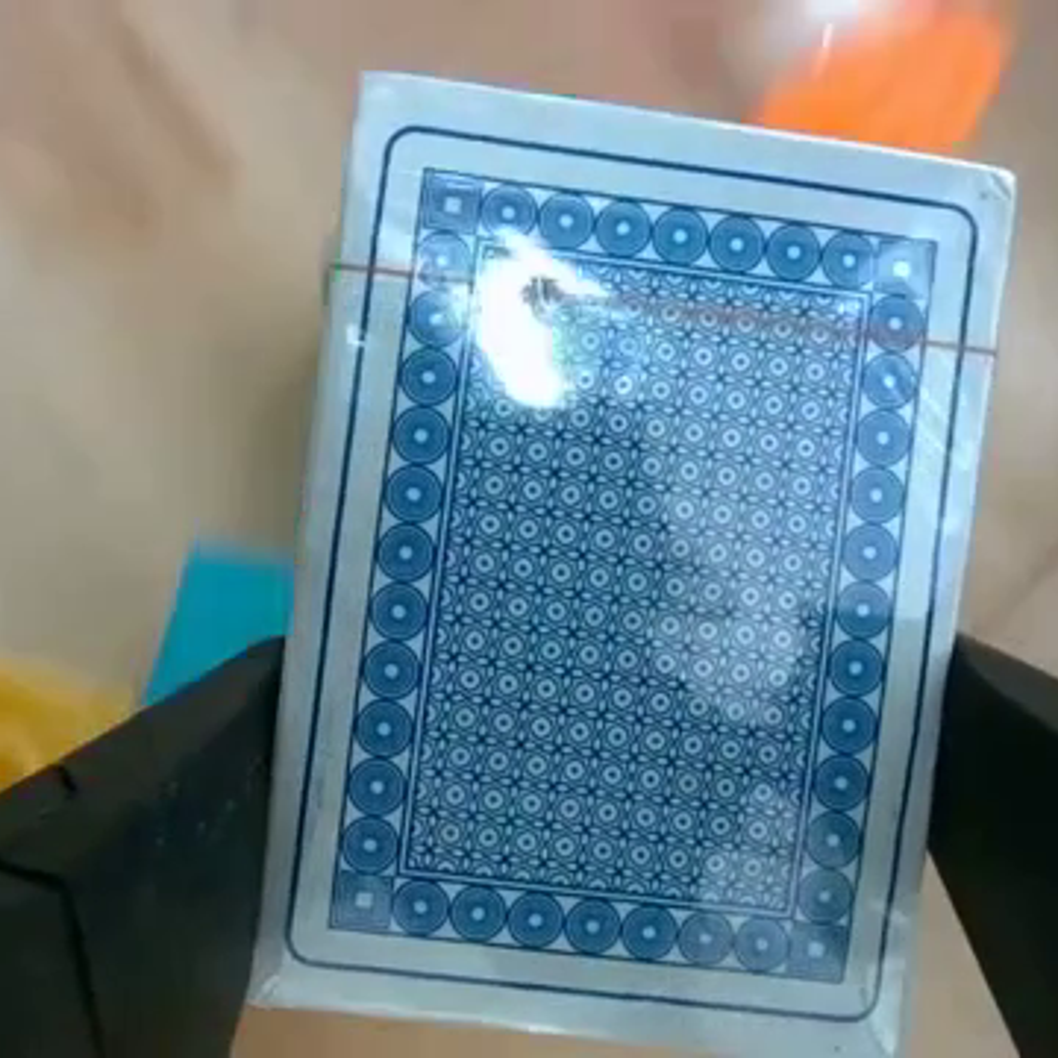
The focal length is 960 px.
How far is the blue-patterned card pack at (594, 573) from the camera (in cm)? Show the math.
True size: about 6.2 cm
Endpoints: (303, 535), (953, 621)
Size in the image = sqrt((953 - 303)^2 + (621 - 535)^2) = 656 px
Distance from the camera = focal length * true size / size in the image = 960 * 6.2 / 656 = 9.1 cm
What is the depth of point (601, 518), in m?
0.091
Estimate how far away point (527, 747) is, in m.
0.090
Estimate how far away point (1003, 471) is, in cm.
19.9
